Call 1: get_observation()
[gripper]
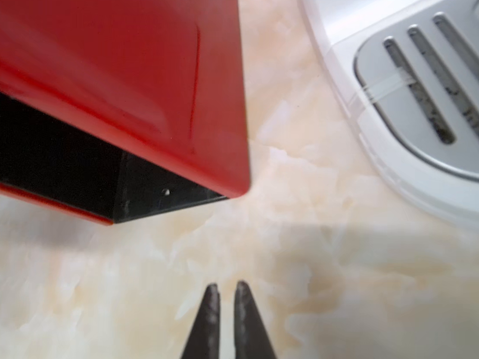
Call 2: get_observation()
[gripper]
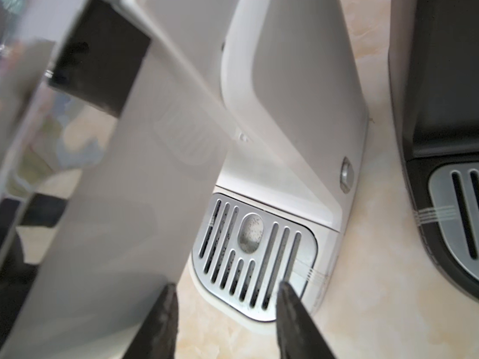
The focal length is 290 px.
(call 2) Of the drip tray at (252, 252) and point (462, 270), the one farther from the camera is the drip tray at (252, 252).
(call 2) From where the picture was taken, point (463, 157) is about 7.4 inches away.
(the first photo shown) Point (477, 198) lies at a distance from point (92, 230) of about 8.1 inches.
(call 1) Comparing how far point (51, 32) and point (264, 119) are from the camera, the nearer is point (51, 32).
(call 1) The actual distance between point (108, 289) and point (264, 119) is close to 5.2 inches.
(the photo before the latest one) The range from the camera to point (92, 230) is 7.9 inches.
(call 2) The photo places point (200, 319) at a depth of 10.5 inches.
